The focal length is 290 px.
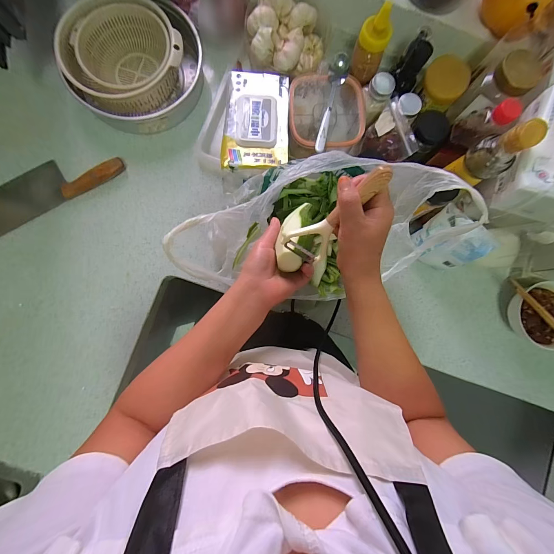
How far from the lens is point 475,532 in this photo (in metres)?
0.165

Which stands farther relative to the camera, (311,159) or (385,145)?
(385,145)

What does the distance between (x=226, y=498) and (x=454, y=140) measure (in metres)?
0.605

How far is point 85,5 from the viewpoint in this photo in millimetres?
512

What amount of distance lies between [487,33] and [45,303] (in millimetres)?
965

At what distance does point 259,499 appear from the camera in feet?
0.548

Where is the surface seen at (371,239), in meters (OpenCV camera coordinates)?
(0.101, -0.041, 0.308)

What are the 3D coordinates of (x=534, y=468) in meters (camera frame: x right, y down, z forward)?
(0.654, 0.488, 0.726)

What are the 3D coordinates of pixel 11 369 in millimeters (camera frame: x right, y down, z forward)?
(-493, 171, 530)

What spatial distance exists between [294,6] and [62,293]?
695 mm

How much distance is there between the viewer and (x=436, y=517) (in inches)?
6.95

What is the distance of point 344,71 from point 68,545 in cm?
65.3

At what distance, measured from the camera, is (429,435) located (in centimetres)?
29.1

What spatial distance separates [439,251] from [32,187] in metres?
0.791

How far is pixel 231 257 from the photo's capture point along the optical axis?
45.3cm

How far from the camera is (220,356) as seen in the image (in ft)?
1.102

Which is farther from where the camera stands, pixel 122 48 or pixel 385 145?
pixel 122 48

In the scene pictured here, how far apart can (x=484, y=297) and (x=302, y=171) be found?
476 millimetres

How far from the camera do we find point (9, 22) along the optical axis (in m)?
0.420

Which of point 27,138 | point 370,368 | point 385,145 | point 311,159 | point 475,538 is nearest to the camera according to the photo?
point 475,538

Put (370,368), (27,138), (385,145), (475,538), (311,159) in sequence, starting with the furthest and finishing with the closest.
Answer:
(27,138), (385,145), (311,159), (370,368), (475,538)

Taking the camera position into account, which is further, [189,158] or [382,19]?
[189,158]

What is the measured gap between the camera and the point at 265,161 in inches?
19.03
